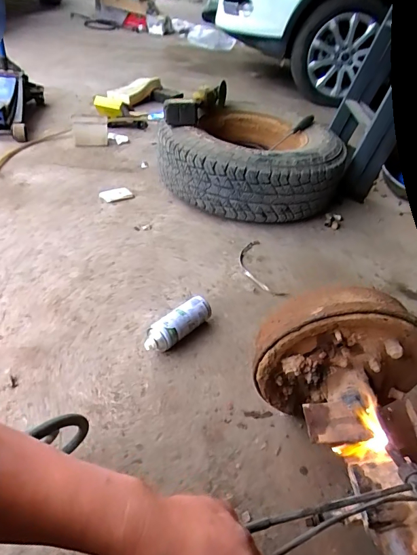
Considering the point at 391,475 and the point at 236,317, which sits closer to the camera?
the point at 391,475

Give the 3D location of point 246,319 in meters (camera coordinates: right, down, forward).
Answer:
(0.100, 0.110, 1.003)

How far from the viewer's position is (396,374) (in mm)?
662

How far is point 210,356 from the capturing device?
2.840ft

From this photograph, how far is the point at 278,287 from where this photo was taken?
1.076 m

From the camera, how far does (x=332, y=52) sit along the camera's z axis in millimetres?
2043

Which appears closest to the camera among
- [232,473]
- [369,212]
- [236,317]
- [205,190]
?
[232,473]

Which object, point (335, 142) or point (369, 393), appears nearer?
point (369, 393)

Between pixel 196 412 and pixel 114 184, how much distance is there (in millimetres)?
925

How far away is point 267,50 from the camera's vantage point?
7.048 feet

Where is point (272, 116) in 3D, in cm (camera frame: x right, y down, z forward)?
(24.0, -60.4, 142.1)

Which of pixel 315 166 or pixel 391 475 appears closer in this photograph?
pixel 391 475

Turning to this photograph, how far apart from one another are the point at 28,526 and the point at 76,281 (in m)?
0.790

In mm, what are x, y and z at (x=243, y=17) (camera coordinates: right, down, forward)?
(188, -1400, 2041)

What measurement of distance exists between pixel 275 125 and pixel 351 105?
40.1 cm

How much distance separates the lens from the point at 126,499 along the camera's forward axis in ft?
0.924

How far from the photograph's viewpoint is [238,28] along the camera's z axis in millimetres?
2153

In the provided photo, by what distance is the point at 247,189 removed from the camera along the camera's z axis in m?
1.163

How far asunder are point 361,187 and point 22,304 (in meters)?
1.279

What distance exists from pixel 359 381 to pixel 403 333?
104 mm

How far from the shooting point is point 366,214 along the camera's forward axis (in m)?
1.395

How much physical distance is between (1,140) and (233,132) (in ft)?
3.115

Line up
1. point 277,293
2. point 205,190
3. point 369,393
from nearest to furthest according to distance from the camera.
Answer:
point 369,393 < point 277,293 < point 205,190
